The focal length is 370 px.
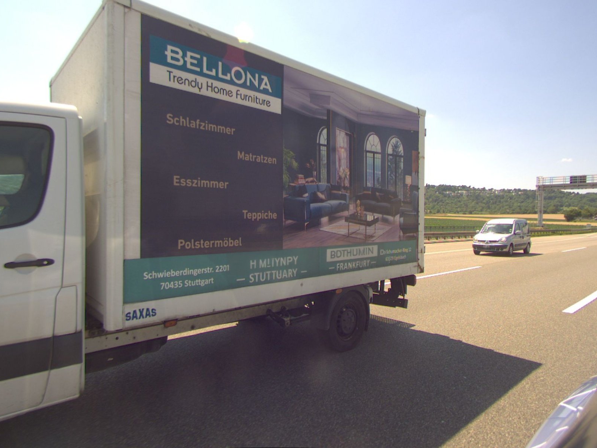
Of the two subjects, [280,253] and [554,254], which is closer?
[280,253]

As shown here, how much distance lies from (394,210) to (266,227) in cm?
210

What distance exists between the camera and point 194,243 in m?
2.84

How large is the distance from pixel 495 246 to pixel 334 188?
54.1ft

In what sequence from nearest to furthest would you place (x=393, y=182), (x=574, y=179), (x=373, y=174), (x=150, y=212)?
(x=150, y=212)
(x=373, y=174)
(x=393, y=182)
(x=574, y=179)

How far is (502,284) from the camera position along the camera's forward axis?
934cm

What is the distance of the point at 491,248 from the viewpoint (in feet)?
59.3

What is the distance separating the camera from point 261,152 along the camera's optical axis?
129 inches

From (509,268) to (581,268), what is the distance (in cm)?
237

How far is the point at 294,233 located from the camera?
11.7 ft

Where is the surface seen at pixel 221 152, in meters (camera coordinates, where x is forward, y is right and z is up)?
(3.01, -0.63, 0.57)

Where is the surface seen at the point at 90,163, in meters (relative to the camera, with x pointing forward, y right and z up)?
(2.53, -1.47, 0.41)

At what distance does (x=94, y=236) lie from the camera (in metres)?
2.48

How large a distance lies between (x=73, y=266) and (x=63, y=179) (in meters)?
0.56

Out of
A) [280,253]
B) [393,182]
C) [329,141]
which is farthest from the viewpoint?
[393,182]

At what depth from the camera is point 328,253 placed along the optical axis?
390cm

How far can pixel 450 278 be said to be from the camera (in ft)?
33.3

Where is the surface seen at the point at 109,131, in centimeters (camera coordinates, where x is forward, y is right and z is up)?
(261, -138, 65)

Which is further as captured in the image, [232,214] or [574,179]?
[574,179]

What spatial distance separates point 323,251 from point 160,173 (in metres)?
1.82

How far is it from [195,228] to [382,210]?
8.31 feet

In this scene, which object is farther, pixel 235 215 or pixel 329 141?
pixel 329 141

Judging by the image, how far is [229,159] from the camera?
10.0 ft
